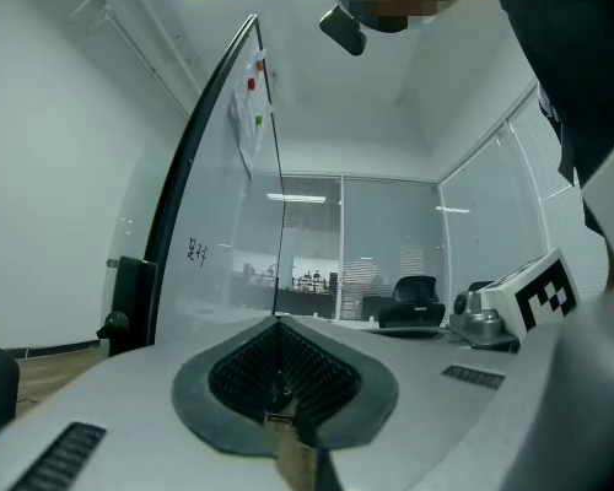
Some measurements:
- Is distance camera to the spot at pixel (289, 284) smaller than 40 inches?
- No
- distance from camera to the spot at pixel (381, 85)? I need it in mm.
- Roughly 2006 millimeters.
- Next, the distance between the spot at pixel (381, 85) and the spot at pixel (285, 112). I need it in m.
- Best guess: 1.439 meters.
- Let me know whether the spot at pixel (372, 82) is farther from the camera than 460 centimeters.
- No
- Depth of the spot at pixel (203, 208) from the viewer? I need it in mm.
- About 214 millimeters.
